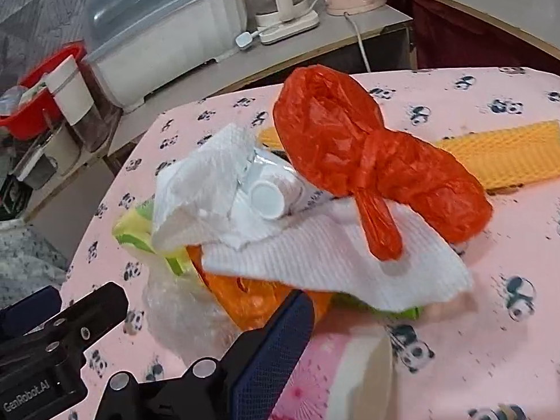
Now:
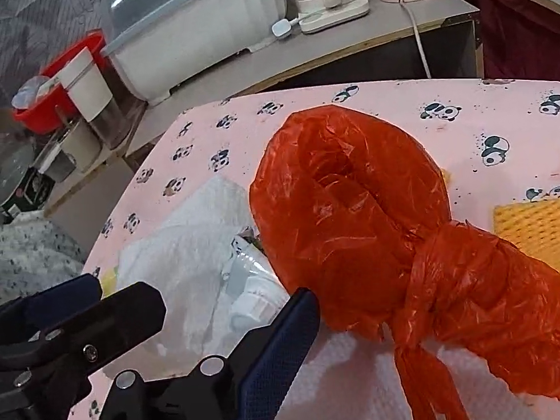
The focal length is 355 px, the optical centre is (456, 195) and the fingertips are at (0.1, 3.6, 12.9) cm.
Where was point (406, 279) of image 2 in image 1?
[361, 151]
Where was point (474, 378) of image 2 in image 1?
[404, 215]
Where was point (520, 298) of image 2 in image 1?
[423, 162]
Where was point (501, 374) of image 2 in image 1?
[420, 211]
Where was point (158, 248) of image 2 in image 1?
[193, 163]
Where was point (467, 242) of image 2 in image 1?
[395, 135]
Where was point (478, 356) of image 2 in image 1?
[405, 204]
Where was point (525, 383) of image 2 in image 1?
[433, 215]
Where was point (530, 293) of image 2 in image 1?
[431, 159]
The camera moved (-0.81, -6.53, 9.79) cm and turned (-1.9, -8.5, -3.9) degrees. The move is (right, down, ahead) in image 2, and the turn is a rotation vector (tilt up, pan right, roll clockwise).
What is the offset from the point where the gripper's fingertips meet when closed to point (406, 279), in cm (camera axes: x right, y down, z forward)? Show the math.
In image 1: (361, 151)
Lens distortion: small
With the camera's turn undone = (361, 151) rotated by (1.9, 8.5, 3.9) degrees = (419, 136)
Disparity in y = 136 - 279 = -143 px
Pixels from centre = 136 - 195 = -59 px
Depth = (focal length × move down - pixels from centre × move ahead) / disparity = (355 × (-6.53) - (-59) × 9.79) / (-143) = (-2318.15 - (-577.61)) / (-143) = -1740.54 / (-143) = 12.2 cm
Right of the camera = (x - centre x) × depth / focal length = (406 - 456) × 12.2 / 355 = -1.7 cm
Down from the camera = (y - centre y) × depth / focal length = (279 - 195) × 12.2 / 355 = 2.9 cm
From the fingertips = (right, down, depth) - fingertips = (-1.7, 2.9, 12.2) - (0.1, 3.6, 12.9) = (-1.8, -0.7, -0.7) cm
If I closed now, would that point be between the fingertips? yes
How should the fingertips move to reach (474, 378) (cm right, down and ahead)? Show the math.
In image 1: (404, 215)
Lens distortion: too large to triangulate
Depth by eye ≈ 12.0 cm
Right of the camera ≈ 0.7 cm
Down from the camera ≈ 6.8 cm
From the fingertips = (right, down, depth) - fingertips = (0.7, 6.8, 12.0) - (0.1, 3.6, 12.9) = (0.6, 3.2, -0.9) cm
If I closed now, would that point be between the fingertips? no
